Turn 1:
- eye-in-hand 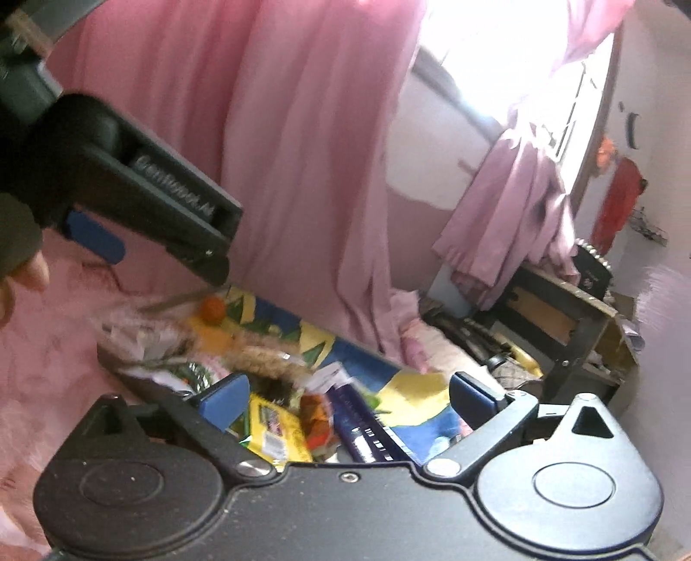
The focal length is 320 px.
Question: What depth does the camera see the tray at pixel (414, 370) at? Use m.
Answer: 0.433 m

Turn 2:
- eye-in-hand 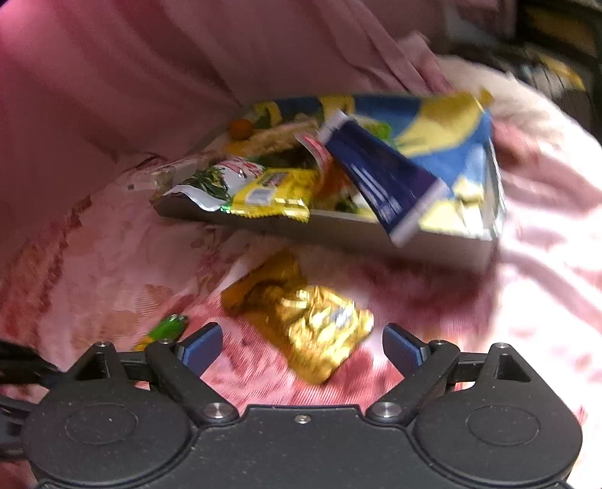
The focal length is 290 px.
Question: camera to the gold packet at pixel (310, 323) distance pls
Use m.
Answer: 0.186 m

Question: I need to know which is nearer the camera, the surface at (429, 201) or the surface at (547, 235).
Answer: the surface at (429, 201)

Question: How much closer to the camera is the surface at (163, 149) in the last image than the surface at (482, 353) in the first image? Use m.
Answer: 0.113 m

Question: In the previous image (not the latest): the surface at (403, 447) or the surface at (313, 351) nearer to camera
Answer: the surface at (403, 447)

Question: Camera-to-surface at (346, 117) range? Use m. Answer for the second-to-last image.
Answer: 0.479 m

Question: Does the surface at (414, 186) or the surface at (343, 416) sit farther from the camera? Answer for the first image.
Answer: the surface at (414, 186)

